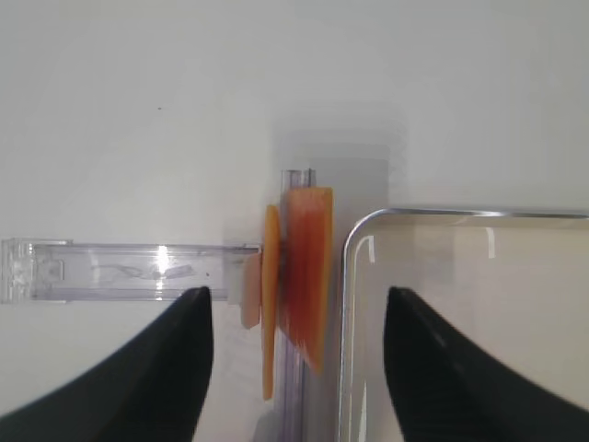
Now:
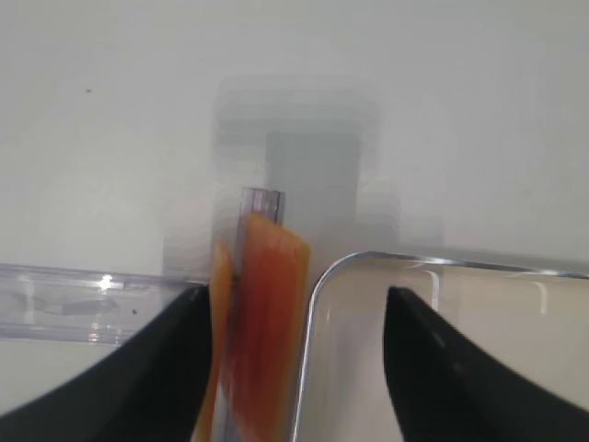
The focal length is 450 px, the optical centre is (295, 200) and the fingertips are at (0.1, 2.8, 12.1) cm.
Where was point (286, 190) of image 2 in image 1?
[317, 169]
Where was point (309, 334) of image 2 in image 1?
[346, 283]
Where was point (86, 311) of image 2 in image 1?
[171, 276]
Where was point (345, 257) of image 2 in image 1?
[371, 214]
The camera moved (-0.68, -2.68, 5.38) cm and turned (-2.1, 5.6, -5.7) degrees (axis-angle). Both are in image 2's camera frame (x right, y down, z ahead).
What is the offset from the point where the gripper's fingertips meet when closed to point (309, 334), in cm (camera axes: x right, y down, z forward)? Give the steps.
In image 1: (346, 283)
Lens distortion: small
Without the rotation = (346, 283) rotated by (2.1, -5.6, 5.7) degrees = (294, 268)
Shift in y = 268 − 334 = -66 px
Pixels from centre = 268 − 200 = 68 px
Depth = (focal length × move down − pixels from centre × move ahead) ÷ shift = (450 × (-2.68) − 68 × 5.38) ÷ (-66) = (-1206 − 365.84) ÷ (-66) = -1571.84 ÷ (-66) = 23.8 cm
Right of the camera = (x − centre x) × depth ÷ focal length = (309 − 295) × 23.8 ÷ 450 = 0.7 cm
Down from the camera = (y − centre y) × depth ÷ focal length = (334 − 200) × 23.8 ÷ 450 = 7.1 cm
From the fingertips = (right, down, depth) − fingertips = (0.7, 7.1, 23.8) − (0.1, 2.8, 12.1) = (0.6, 4.3, 11.7) cm
Between the fingers? no
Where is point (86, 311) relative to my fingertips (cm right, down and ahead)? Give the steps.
In image 1: (171, 276)
Lens distortion: small
Without the rotation = (171, 276) rotated by (2.1, -5.6, 5.7) degrees = (117, 246)
Shift in y = 246 − 311 = -65 px
Pixels from centre = 246 − 200 = 46 px
Depth = (focal length × move down − pixels from centre × move ahead) ÷ shift = (450 × (-2.68) − 46 × 5.38) ÷ (-65) = (-1206 − 247.48) ÷ (-65) = -1453.48 ÷ (-65) = 22.4 cm
Right of the camera ≈ -10.3 cm
Down from the camera ≈ 5.5 cm
From the fingertips = (right, down, depth) − fingertips = (-10.3, 5.5, 22.4) − (0.1, 2.8, 12.1) = (-10.4, 2.7, 10.3) cm
Between the fingers? no
